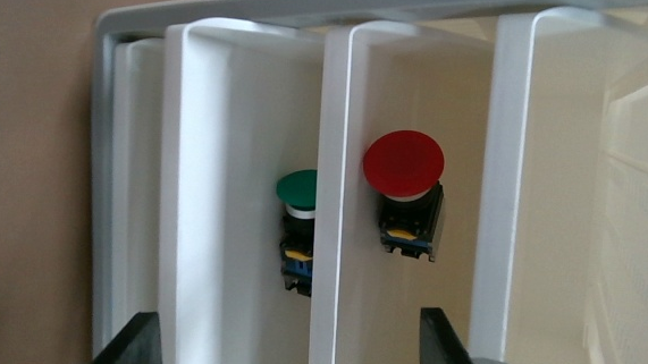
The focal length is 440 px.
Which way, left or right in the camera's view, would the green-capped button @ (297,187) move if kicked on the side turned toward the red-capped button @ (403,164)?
left
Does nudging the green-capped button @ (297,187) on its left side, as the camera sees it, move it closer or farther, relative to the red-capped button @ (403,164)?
closer
